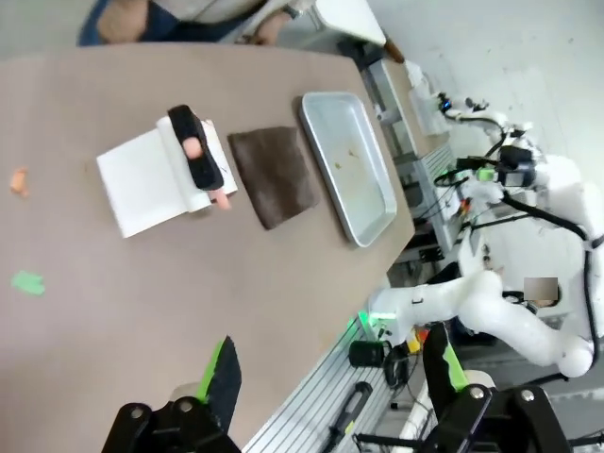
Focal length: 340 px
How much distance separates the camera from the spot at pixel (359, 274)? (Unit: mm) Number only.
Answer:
753
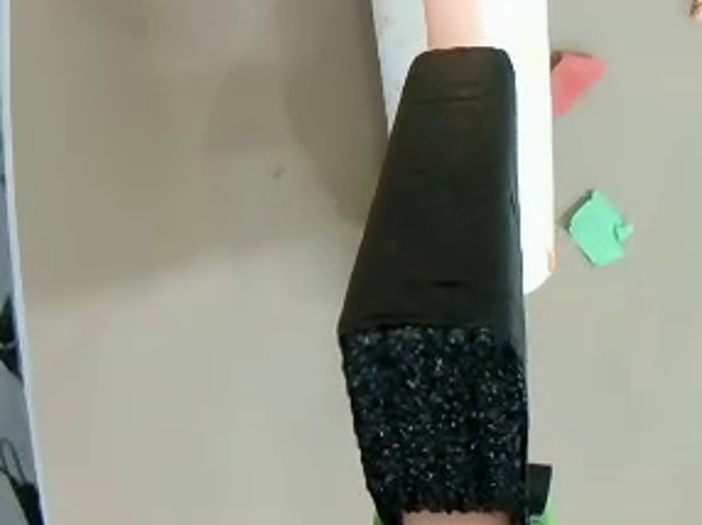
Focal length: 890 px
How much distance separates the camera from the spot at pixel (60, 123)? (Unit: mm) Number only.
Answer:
216
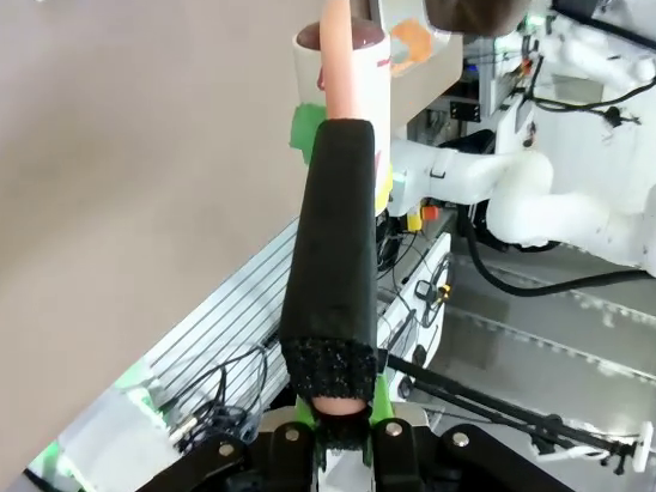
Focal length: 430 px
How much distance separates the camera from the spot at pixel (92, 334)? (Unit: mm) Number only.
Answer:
348
